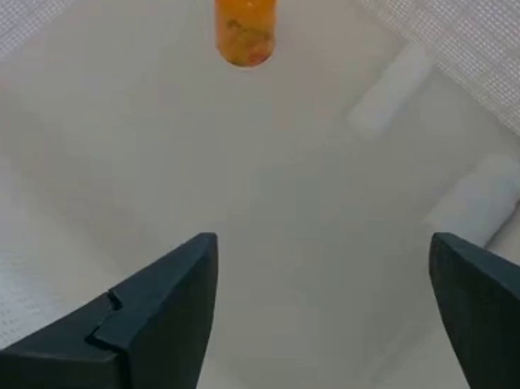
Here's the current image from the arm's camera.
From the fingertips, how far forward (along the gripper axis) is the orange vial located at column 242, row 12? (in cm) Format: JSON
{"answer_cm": 19.3}

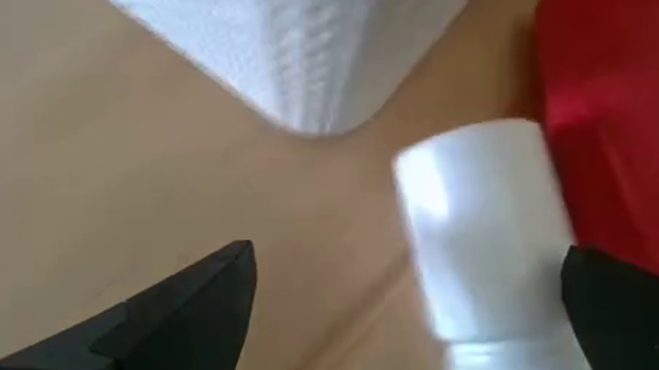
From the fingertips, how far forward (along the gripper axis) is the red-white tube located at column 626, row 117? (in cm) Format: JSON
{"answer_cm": 2.8}

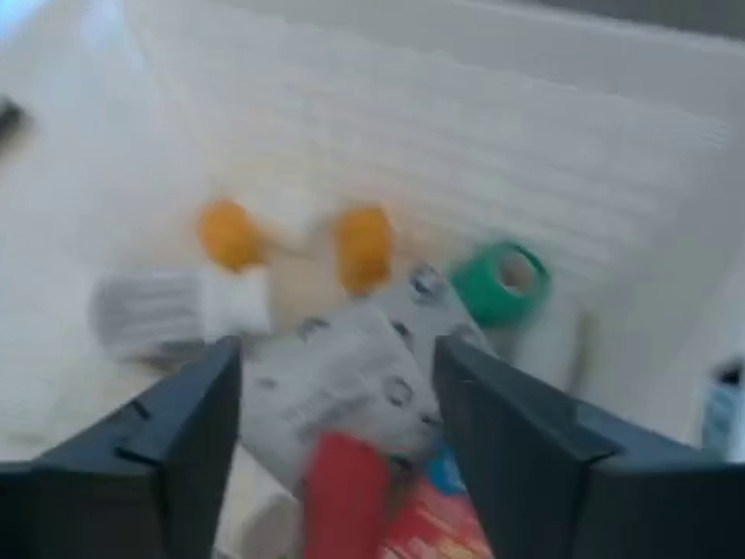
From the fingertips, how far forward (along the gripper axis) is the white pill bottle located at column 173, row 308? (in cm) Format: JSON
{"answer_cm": 19.2}

